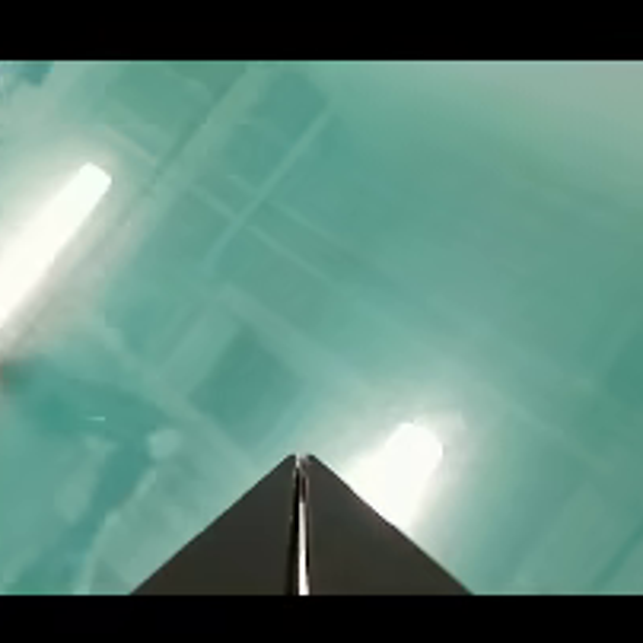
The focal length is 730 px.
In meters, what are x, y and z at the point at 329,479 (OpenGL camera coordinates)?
(0.002, -0.033, -0.154)

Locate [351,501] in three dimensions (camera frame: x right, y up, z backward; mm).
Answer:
(6, -35, -141)

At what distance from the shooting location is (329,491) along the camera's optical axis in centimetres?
14.5

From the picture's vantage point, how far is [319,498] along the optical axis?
0.471 feet

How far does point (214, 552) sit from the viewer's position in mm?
113

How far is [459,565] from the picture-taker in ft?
1.37

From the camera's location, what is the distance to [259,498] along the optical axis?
13.8 centimetres

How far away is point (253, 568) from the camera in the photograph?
10.8 centimetres

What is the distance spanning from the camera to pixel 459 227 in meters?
0.49

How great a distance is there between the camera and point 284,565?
4.38 inches

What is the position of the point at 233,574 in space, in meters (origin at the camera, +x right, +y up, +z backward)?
(-0.013, -0.038, -0.106)

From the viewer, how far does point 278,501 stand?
13.7 cm
